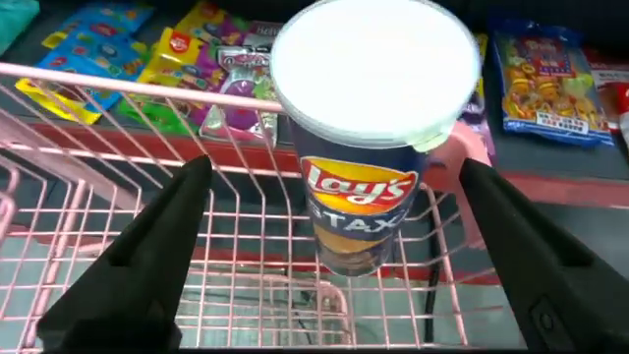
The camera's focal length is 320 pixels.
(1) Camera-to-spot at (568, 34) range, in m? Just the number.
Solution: 0.532
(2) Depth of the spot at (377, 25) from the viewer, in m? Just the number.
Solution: 0.108
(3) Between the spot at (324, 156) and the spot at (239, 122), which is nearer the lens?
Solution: spot at (324, 156)
